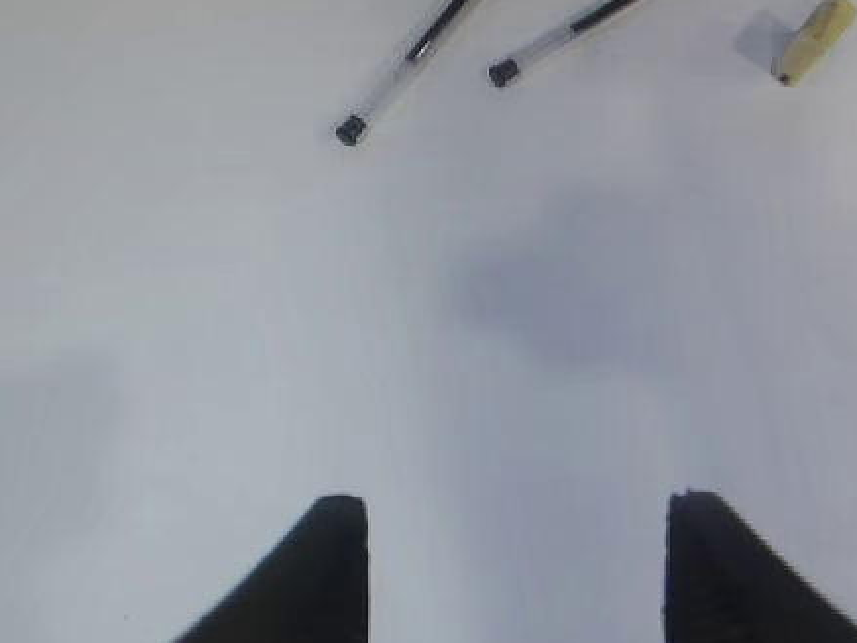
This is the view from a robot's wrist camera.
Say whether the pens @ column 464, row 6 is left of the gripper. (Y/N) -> Y.
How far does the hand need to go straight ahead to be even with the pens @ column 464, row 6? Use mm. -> 285 mm or so.
